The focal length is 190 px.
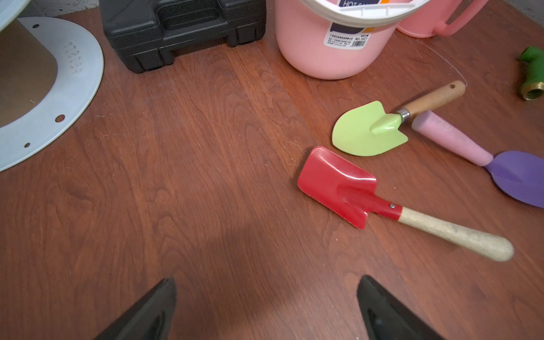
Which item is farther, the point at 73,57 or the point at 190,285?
the point at 73,57

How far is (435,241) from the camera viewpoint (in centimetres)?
21.6

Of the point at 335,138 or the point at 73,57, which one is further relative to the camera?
the point at 73,57

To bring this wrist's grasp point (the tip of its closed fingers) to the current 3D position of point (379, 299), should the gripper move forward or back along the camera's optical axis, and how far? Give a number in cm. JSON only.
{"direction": "back", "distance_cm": 1.8}

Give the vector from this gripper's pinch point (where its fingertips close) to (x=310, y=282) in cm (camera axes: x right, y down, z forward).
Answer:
(4.4, 5.5, 10.2)

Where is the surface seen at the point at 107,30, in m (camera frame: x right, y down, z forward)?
(-0.208, -0.174, 0.246)

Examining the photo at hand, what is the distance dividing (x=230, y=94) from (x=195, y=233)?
0.191 metres

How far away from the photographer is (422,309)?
0.626ft

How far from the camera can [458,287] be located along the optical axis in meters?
0.199

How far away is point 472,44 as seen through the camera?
340mm

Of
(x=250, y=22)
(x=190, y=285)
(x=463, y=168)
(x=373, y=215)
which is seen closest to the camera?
(x=190, y=285)

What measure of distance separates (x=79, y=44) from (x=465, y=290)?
61.5 centimetres

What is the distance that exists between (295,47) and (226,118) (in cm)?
13.8

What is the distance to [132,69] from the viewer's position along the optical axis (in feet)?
0.943

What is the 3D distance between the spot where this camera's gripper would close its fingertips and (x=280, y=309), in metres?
0.120

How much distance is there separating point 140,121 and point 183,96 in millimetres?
68

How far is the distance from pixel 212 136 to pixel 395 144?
0.246 m

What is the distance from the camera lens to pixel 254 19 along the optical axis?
0.298 meters

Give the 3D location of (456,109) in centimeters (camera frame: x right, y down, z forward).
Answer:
(28.3, -9.2, 28.7)

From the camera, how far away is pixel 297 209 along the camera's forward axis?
0.225 m

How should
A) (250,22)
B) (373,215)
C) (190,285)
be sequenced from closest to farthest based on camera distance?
1. (190,285)
2. (373,215)
3. (250,22)

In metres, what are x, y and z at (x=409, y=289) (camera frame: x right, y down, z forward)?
(0.147, 0.112, 0.197)

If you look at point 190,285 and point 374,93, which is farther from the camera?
point 374,93

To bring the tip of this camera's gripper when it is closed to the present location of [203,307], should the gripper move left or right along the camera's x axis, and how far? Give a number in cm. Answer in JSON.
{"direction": "left", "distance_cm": 6.4}

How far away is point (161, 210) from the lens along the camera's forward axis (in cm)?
22.1

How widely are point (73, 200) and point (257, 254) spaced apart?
22.5cm

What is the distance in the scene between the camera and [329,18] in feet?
0.664
